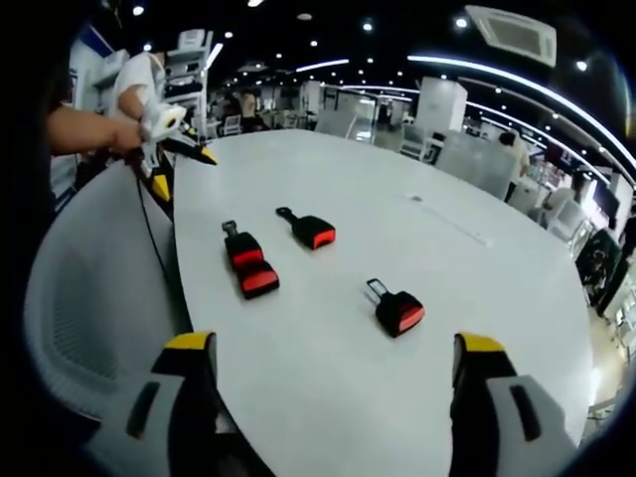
[request] I'm trying to tell which is farther from the camera, point (436, 247) or point (292, 189).
[A] point (292, 189) [B] point (436, 247)
[reply] A
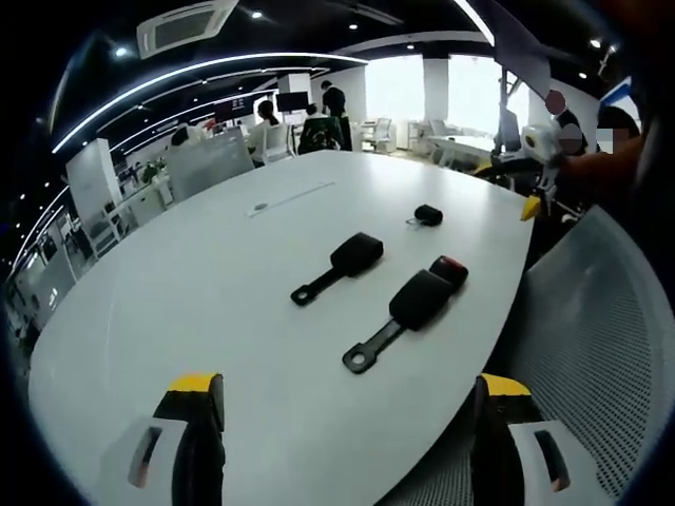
[request] I'm trying to tell which is farther from the camera, point (282, 173) or point (160, 242).
[A] point (160, 242) [B] point (282, 173)
[reply] B
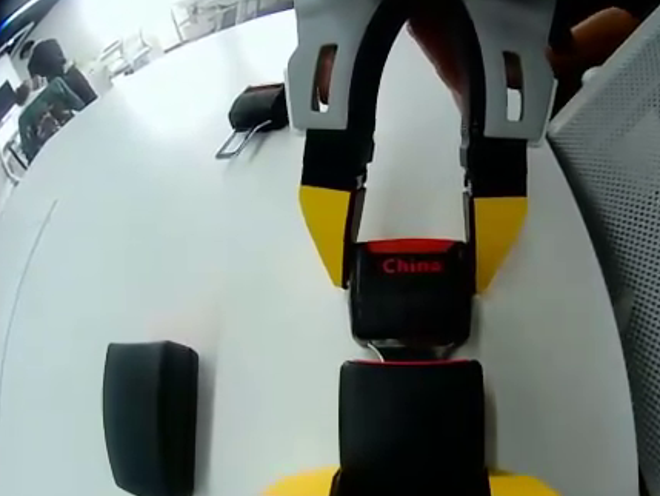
[request] I'm trying to tell which is farther from the camera, point (263, 140) or point (214, 74).
[A] point (263, 140) [B] point (214, 74)
[reply] B
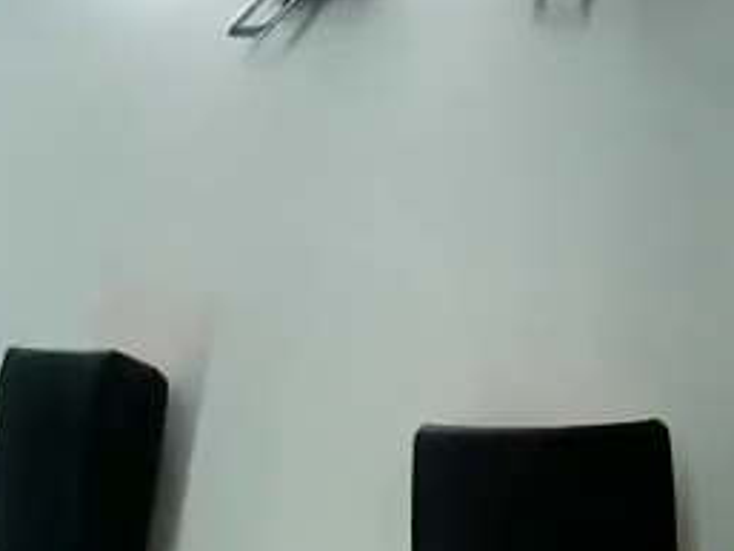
[request] I'm trying to tell which is farther from the camera, point (355, 546) or point (47, 212).
[A] point (355, 546) [B] point (47, 212)
[reply] B
